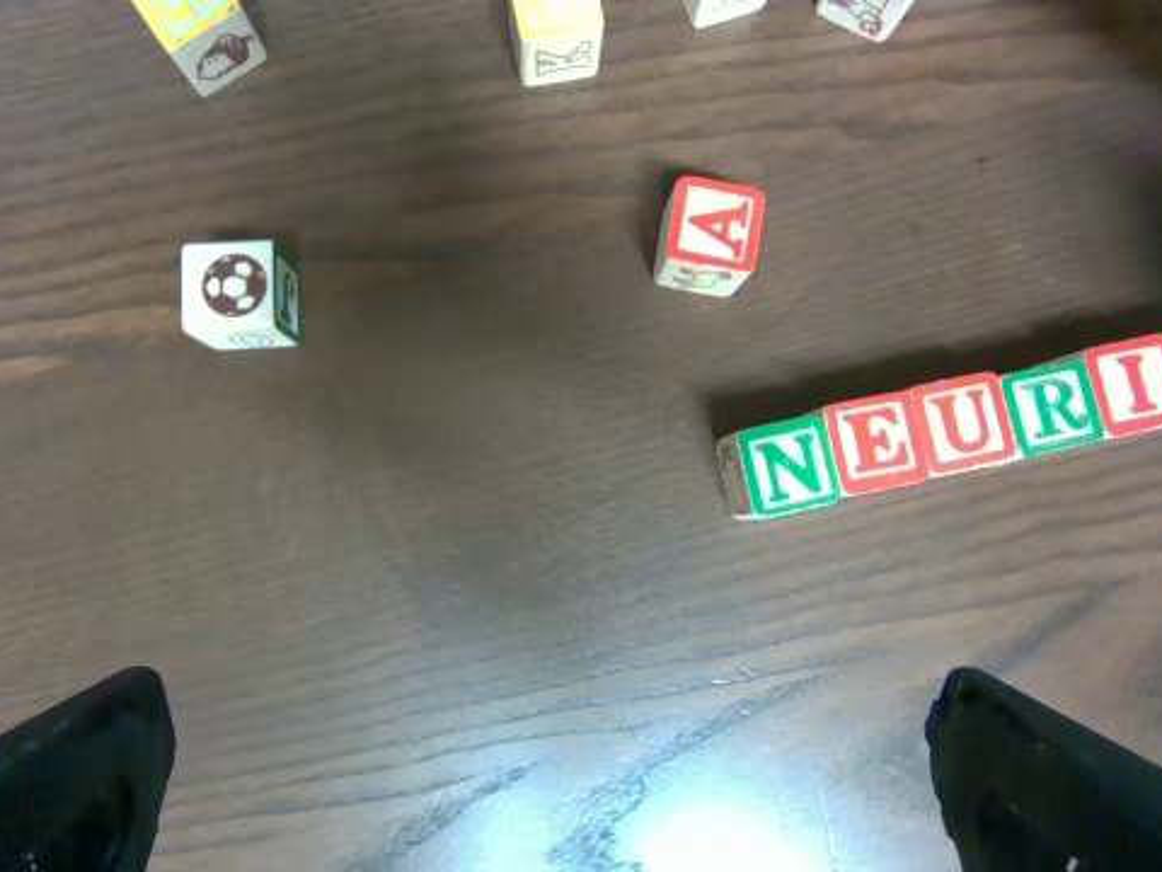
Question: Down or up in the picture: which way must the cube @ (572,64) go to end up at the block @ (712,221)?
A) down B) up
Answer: A

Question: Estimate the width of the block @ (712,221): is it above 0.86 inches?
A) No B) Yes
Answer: B

